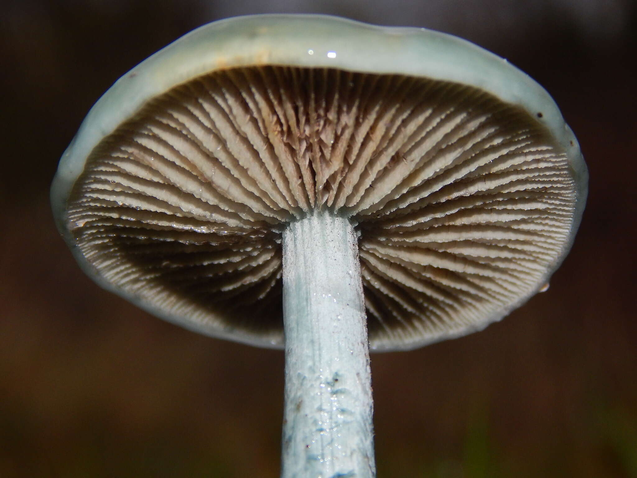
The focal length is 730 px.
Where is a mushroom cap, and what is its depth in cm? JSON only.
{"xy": [322, 145], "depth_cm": 5.3}
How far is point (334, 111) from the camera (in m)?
0.05
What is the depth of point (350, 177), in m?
0.06
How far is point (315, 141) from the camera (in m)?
0.05
